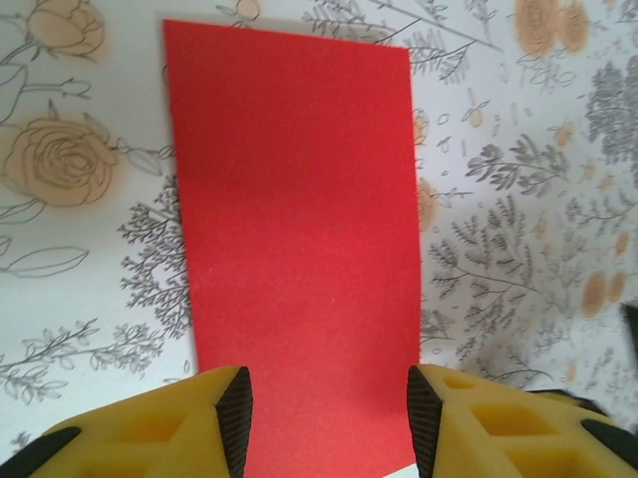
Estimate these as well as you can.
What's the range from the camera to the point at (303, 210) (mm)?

161 mm, roughly.

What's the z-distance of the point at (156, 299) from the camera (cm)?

About 13.8 cm.

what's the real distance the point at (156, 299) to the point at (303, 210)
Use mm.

Estimated: 66 mm.

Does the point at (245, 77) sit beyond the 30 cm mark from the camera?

No

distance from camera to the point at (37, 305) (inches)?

Around 4.7 in.

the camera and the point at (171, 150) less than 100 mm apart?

No

